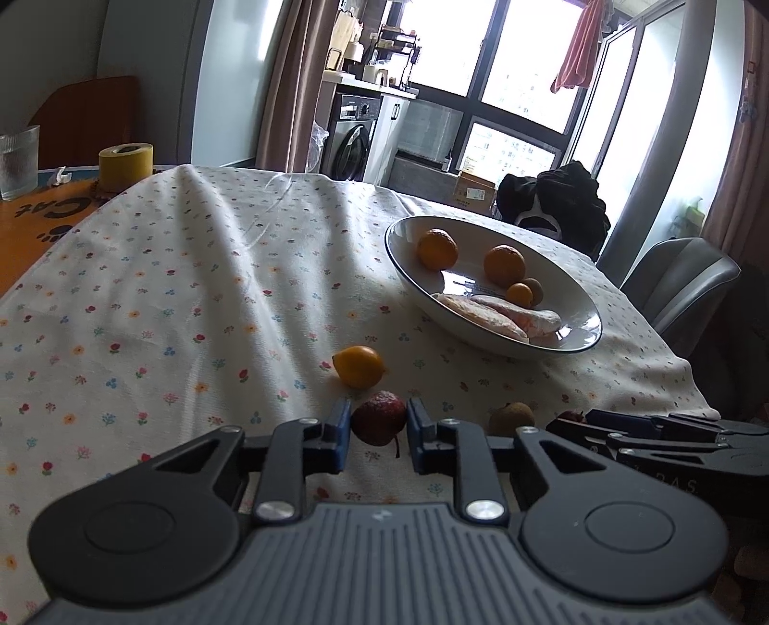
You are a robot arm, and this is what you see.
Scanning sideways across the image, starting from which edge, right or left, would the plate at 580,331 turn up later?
left

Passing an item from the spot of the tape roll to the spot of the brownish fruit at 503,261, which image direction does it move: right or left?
right

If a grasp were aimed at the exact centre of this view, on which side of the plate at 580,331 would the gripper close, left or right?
left

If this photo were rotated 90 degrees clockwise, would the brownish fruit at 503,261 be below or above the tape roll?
below

